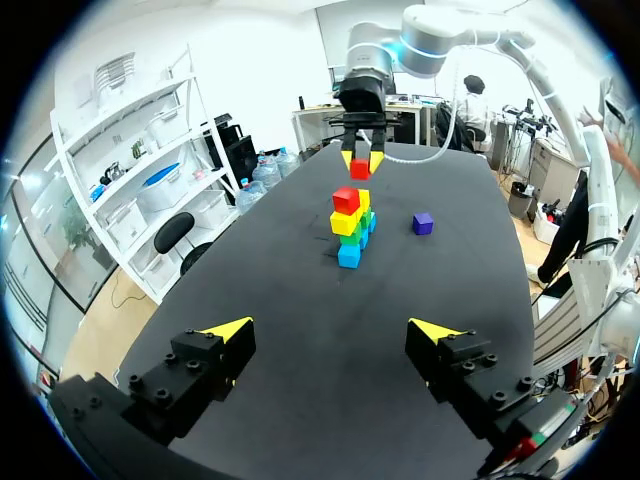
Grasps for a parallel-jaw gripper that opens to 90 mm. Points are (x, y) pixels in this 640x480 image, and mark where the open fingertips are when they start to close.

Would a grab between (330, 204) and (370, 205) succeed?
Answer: Yes

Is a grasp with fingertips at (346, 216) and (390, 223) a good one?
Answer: No

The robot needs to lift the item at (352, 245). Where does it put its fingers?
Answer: [[332, 202], [373, 207]]

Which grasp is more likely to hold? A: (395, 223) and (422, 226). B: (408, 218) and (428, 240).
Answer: B

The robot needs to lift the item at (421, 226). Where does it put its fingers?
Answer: [[408, 225], [435, 229]]

